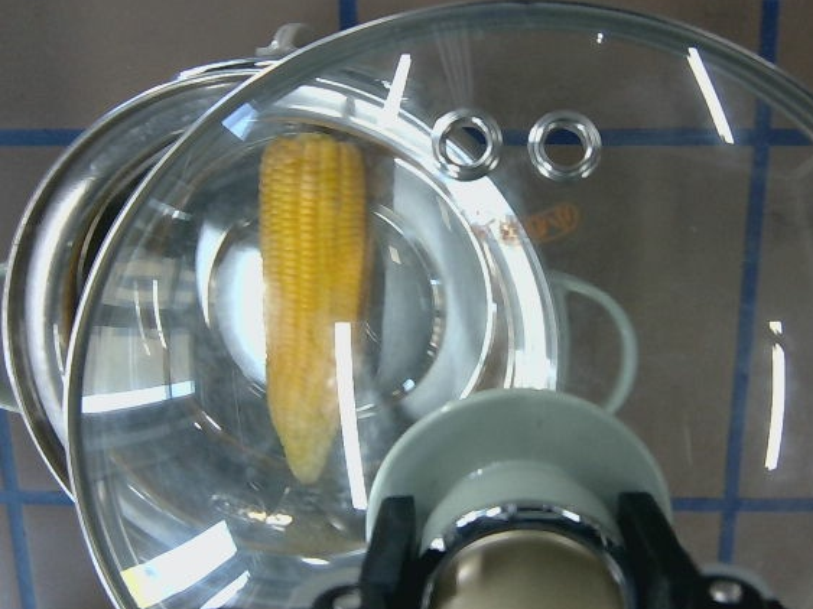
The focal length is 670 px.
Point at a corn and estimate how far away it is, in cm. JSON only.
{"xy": [312, 175], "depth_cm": 29.0}
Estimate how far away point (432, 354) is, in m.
0.325
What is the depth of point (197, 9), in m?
0.384
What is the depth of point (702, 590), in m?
0.111
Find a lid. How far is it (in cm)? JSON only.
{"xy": [438, 182], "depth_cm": 28.8}
